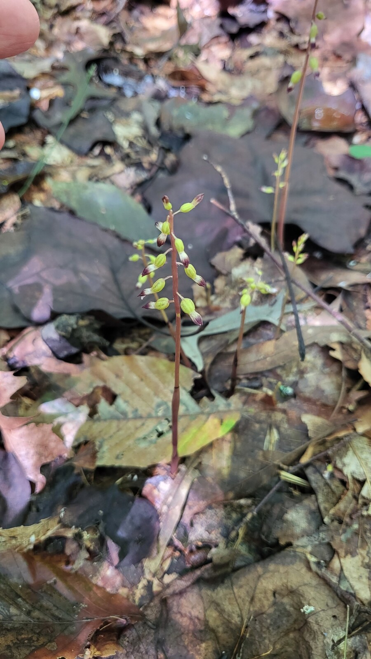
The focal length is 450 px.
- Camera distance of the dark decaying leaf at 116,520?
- approximately 15.4 cm
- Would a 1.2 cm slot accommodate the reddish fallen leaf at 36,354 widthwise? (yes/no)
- no
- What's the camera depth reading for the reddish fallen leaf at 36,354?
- approximately 19.1 cm
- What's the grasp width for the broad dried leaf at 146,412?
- approximately 4.2 cm
